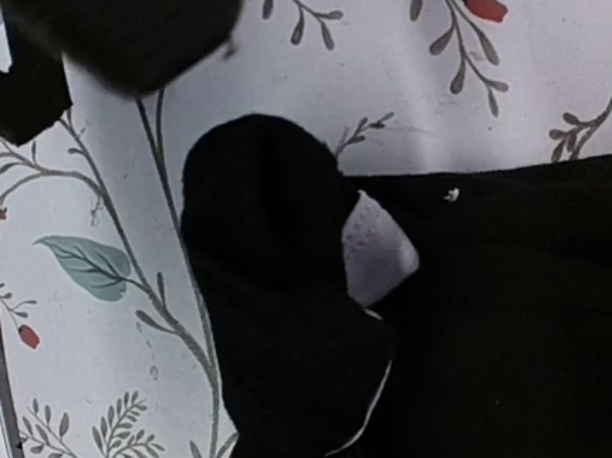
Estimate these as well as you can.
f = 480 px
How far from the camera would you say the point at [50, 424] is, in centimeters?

approximately 12.2cm

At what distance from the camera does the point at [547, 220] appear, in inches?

approximately 3.4in

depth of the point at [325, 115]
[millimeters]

approximately 113mm

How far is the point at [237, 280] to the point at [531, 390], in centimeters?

approximately 5.8cm

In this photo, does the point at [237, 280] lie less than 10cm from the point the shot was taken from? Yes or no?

yes

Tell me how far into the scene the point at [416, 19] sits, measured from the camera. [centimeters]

approximately 11.0cm

